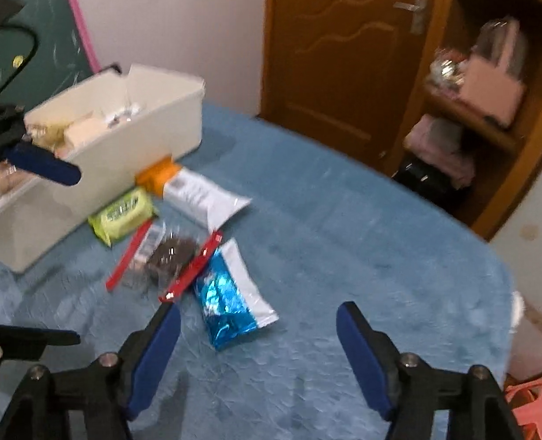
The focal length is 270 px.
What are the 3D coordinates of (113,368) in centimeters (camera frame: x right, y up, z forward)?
(-4.6, -4.4, 6.1)

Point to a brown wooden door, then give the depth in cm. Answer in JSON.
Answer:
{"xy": [328, 19], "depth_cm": 103.0}

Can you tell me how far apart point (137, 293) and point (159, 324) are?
0.14 metres

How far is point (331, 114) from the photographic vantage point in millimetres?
1384

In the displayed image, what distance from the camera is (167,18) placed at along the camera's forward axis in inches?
31.68

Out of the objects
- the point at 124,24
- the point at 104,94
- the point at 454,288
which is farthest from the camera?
the point at 124,24

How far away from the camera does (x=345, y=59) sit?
112.8 centimetres

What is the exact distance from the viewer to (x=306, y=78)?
52.55 inches

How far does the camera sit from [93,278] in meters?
0.20

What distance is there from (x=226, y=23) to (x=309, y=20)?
1.368 feet

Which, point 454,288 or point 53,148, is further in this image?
point 53,148

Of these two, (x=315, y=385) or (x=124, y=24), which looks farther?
(x=124, y=24)

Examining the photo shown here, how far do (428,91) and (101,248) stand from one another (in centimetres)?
77.5

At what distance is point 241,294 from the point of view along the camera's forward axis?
191 mm

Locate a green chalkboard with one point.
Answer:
[41,31]

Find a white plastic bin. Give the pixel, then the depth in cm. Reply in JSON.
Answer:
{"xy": [152, 116], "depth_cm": 24.8}

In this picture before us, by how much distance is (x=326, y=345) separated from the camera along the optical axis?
0.19 m

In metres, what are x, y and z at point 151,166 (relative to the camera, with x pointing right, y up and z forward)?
(-0.138, 0.063, 0.286)

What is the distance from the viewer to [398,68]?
990 millimetres

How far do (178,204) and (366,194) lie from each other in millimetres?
209
